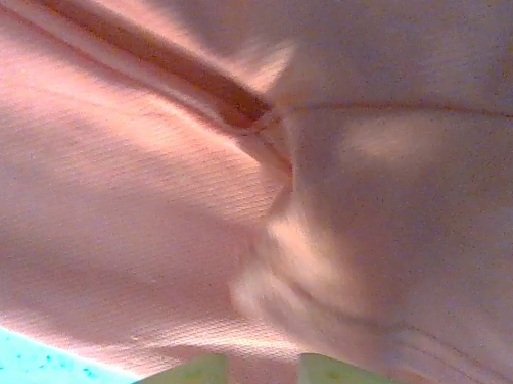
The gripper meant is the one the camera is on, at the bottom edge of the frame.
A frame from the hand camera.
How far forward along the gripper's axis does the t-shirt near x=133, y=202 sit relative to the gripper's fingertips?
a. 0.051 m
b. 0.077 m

a

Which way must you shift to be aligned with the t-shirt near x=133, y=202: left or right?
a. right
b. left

b

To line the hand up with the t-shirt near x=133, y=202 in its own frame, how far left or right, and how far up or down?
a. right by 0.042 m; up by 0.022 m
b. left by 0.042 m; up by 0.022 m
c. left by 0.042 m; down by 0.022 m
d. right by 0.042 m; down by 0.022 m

b

